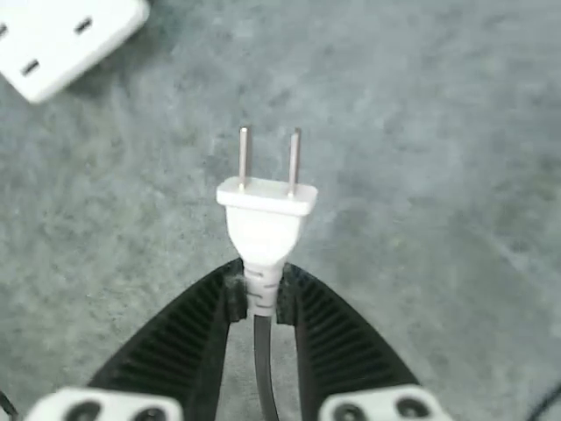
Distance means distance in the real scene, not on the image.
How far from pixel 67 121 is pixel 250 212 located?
9.7 centimetres

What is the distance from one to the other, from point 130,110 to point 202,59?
0.114 feet

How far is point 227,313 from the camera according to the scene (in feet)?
0.36

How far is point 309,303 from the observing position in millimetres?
108

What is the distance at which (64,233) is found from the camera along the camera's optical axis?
176 millimetres

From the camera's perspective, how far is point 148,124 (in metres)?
0.15

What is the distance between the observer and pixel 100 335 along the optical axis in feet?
0.66

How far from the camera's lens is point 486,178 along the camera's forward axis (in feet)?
0.55

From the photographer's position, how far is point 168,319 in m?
0.10

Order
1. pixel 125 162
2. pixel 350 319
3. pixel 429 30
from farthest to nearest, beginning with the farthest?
pixel 125 162 → pixel 429 30 → pixel 350 319

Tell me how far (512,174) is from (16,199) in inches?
8.23

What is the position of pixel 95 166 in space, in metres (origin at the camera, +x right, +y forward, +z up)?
(-0.079, 0.162, 0.018)

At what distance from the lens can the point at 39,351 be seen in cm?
20.5

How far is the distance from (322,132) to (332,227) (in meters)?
0.04

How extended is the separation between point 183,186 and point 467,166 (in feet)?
0.39

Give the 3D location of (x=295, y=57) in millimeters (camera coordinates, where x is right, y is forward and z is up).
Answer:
(2, 143, 55)

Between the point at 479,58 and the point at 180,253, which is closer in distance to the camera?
the point at 479,58

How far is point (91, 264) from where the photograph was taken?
0.18m

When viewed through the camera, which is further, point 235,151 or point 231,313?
point 235,151

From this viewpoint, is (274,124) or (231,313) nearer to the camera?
(231,313)

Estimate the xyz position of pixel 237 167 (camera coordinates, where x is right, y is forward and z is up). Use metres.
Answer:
(-0.021, 0.163, 0.018)

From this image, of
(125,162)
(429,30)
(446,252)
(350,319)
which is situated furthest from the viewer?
(446,252)

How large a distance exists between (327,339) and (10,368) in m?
0.20
